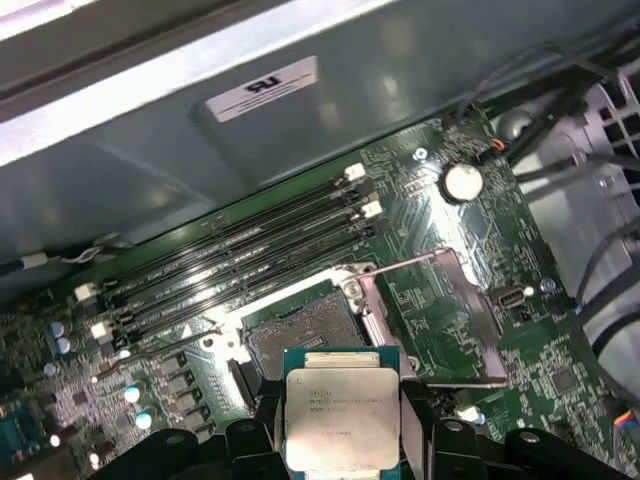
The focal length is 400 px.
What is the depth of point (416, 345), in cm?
21.7
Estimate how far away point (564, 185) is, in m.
0.236
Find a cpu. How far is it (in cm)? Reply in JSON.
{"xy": [340, 415], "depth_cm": 14.8}
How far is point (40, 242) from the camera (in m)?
0.154
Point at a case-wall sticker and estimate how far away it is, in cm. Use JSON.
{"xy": [262, 88], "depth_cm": 10.4}
